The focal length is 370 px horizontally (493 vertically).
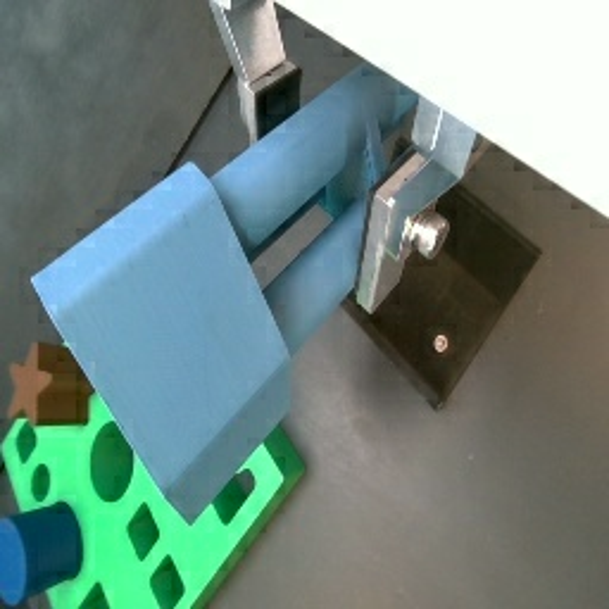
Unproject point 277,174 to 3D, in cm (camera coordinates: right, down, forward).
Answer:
(-0.7, -3.2, 12.1)

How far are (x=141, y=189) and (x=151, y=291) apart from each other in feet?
1.172

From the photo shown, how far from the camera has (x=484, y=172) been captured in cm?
30.0

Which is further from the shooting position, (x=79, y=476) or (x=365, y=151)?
(x=79, y=476)

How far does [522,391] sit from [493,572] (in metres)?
0.098

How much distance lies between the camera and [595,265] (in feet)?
0.864

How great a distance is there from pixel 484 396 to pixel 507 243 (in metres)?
0.086

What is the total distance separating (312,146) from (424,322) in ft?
0.646

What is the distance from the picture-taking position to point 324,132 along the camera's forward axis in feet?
0.431

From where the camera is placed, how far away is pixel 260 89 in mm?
151

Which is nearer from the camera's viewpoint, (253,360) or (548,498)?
(253,360)

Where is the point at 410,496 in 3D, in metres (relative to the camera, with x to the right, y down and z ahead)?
(0.087, 0.110, 0.287)

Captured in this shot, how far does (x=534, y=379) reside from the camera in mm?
268

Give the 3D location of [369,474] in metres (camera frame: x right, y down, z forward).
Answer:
(0.059, 0.101, 0.300)

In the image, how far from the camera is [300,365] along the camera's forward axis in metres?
0.334

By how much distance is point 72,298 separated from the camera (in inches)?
3.33

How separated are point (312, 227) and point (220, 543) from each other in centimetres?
21.5

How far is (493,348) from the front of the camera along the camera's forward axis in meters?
0.280

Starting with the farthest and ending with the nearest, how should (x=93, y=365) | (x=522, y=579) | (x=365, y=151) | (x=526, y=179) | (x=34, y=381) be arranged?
(x=34, y=381) → (x=526, y=179) → (x=522, y=579) → (x=365, y=151) → (x=93, y=365)

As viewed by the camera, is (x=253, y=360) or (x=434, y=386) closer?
(x=253, y=360)

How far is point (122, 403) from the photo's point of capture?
0.300 feet

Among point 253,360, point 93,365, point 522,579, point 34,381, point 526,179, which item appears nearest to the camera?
point 93,365

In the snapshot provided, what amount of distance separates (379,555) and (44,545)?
27.3 cm
